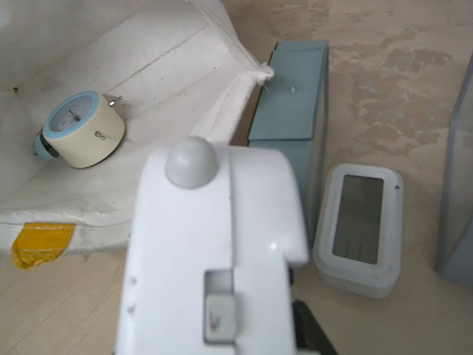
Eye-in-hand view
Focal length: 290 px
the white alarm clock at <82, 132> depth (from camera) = 338 millimetres
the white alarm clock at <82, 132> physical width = 91 millimetres
